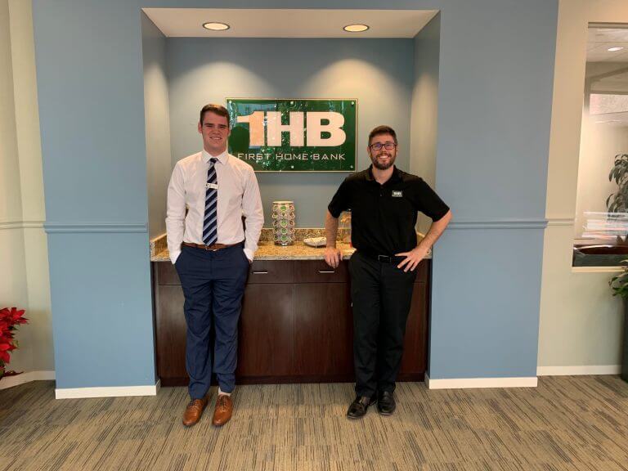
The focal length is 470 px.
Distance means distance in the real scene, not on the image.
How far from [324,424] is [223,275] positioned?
1038mm

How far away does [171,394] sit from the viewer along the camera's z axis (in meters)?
3.06

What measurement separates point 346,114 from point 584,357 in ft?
8.06

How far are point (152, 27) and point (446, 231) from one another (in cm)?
230

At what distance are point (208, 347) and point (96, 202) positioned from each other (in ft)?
3.69

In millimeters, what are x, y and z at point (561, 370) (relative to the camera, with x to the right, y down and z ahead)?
(1775, 971, 3383)

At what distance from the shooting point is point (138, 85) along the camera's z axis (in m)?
2.83

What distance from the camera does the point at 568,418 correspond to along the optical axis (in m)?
2.79

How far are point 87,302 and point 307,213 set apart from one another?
1.62 meters

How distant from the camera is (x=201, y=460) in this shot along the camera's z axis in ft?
7.80

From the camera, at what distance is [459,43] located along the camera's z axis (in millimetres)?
2896

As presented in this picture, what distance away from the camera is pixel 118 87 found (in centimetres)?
282

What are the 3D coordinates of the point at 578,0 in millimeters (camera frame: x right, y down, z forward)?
(1768, -1571, 3150)

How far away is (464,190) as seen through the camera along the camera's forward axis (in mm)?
3014

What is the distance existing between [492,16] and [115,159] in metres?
2.46

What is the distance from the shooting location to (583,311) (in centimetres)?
338

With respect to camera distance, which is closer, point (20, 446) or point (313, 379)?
point (20, 446)

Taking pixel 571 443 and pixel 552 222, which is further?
pixel 552 222

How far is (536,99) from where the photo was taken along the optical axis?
9.79 ft

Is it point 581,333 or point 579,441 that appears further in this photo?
point 581,333

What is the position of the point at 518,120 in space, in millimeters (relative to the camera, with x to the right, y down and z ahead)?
(1294, -729, 2990)
